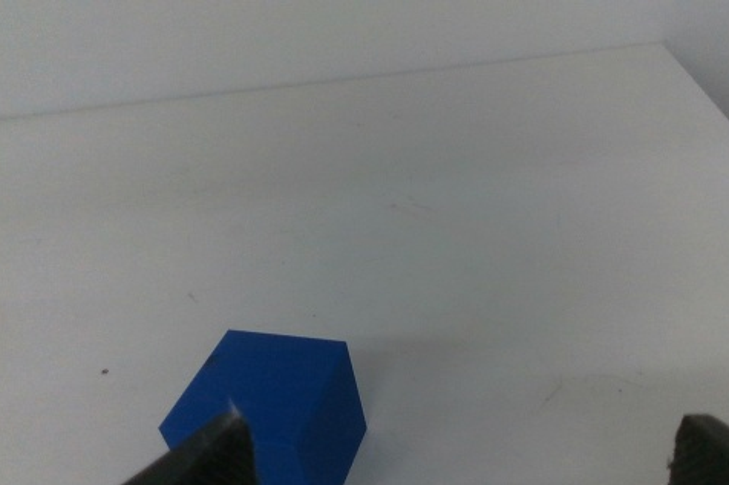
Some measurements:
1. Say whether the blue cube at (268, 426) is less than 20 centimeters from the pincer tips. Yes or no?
yes
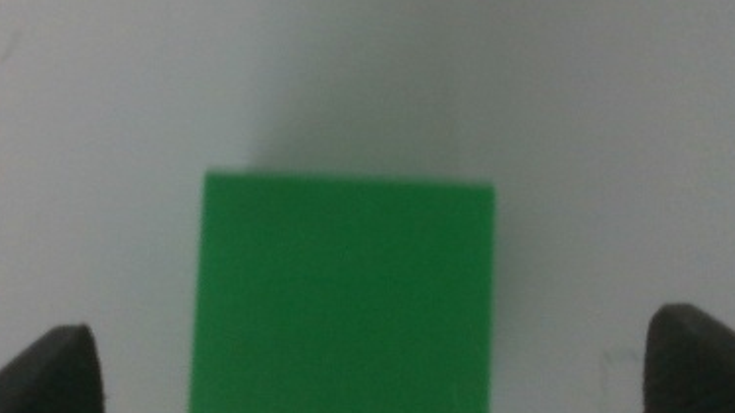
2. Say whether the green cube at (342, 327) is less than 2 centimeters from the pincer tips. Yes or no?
no
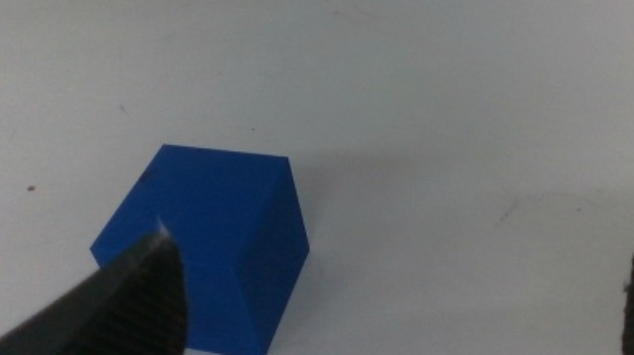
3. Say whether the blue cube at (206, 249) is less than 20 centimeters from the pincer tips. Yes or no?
yes
